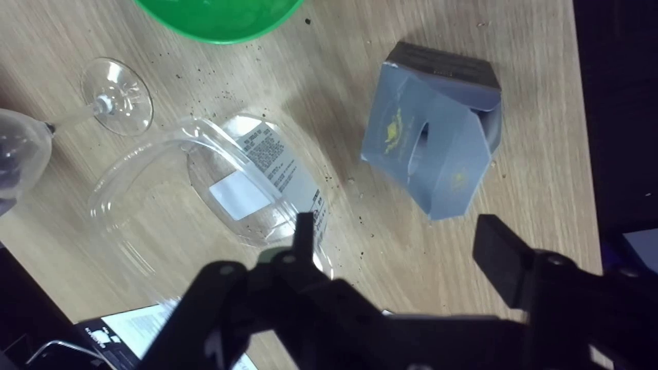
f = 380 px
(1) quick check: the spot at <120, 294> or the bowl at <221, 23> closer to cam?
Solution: The bowl at <221, 23>
